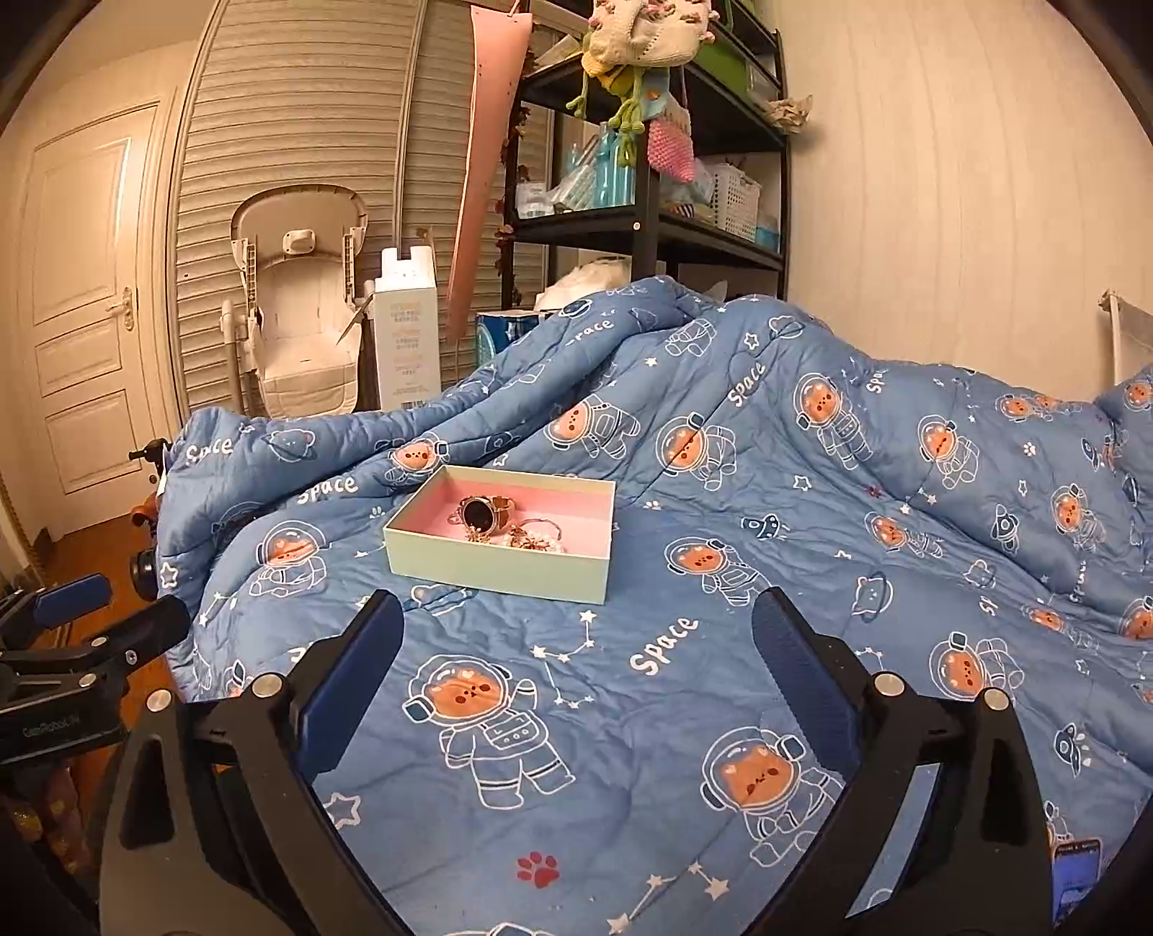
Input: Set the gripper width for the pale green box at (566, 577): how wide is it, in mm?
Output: About 224 millimetres.
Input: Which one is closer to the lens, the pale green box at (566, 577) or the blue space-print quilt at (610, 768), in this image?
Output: The blue space-print quilt.
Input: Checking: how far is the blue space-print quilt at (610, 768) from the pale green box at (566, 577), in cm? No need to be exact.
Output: Best guess: 17 centimetres.
